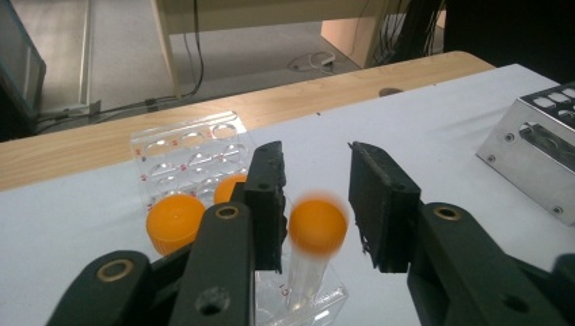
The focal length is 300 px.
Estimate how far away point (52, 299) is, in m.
0.192
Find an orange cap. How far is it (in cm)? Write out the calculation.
Pixel: (174, 215)
Opposite edges: (150, 234), (204, 207)
Size in the image = √((204 − 150)² + (234 − 207)²) = 60 px
Actual size ≈ 2.0 cm
Depth = focal length × actual size ÷ size in the image = 300 × 2.0 ÷ 60 = 10.0 cm
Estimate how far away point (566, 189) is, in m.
0.256
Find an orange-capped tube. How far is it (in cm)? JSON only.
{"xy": [318, 220], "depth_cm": 9.1}
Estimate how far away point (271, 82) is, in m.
1.725
